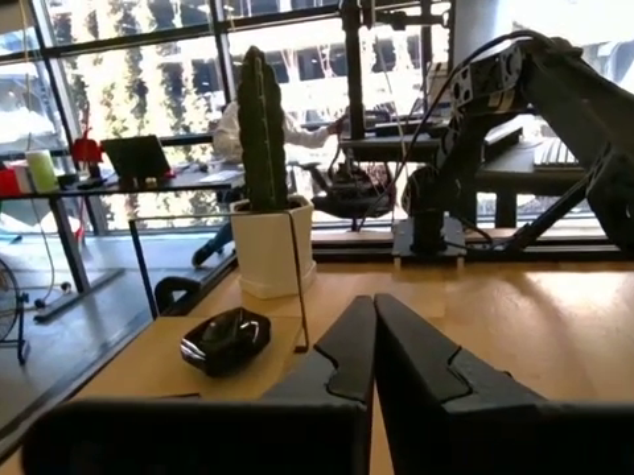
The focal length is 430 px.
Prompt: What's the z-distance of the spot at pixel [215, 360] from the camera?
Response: 0.42 metres

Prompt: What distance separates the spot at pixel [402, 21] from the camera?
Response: 1.23 metres

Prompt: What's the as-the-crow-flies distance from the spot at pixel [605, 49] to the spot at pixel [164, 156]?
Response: 2.89 metres

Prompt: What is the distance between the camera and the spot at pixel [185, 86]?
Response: 3.37 metres

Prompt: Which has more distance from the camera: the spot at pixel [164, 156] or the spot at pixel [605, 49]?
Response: The spot at pixel [605, 49]

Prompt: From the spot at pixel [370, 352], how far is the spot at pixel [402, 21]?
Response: 1.35 metres

